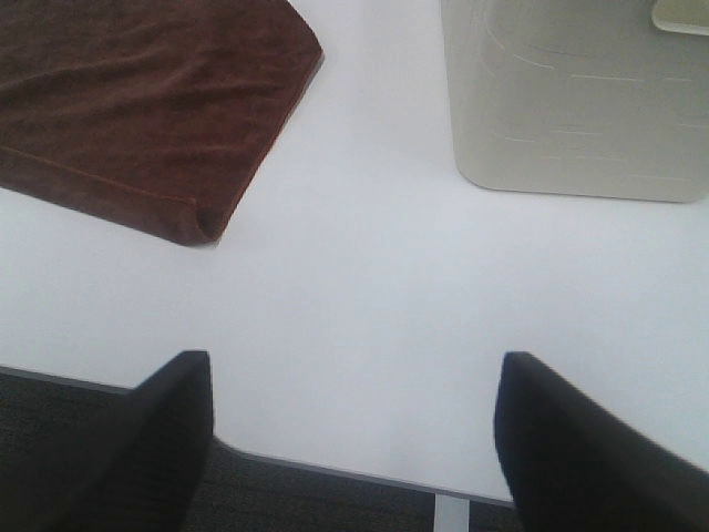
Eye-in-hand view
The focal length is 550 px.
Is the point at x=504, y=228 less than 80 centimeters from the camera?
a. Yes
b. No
a
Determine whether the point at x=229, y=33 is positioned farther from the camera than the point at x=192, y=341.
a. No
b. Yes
b
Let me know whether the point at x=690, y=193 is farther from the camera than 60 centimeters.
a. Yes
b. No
b
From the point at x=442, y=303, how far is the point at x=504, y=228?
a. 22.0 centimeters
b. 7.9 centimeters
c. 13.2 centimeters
b
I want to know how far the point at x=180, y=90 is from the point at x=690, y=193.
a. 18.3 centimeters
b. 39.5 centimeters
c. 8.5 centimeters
b
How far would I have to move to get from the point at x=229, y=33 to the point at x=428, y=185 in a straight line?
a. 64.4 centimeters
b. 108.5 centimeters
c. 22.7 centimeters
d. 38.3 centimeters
c
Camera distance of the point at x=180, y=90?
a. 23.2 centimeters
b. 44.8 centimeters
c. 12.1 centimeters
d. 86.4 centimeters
b
